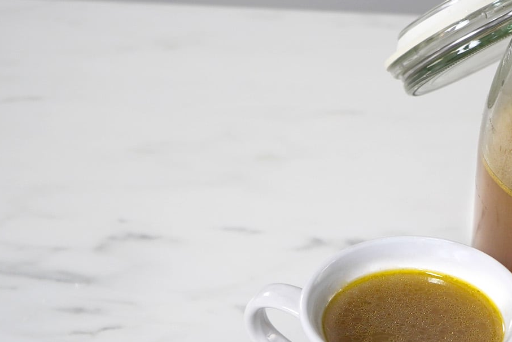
Prompt: How far does the broth in mug at (412, 324) lie from the point of view of this shot?
A. 568 mm
B. 395 mm
Response: A.

Prompt: What's the distance to point (158, 312) from the camera position?
A. 312 mm
B. 467 mm
C. 701 mm
Response: C.

Prompt: What's the camera's distance to point (186, 301)?
A. 335 mm
B. 709 mm
C. 75 mm
D. 158 mm
Response: B.

Prompt: What depth does the camera see point (166, 185) at?
A. 246 mm
B. 136 mm
C. 797 mm
D. 443 mm
Response: C.

Prompt: How far from the camera would you say point (291, 201) is?
A. 407 mm
B. 1536 mm
C. 791 mm
Response: C.

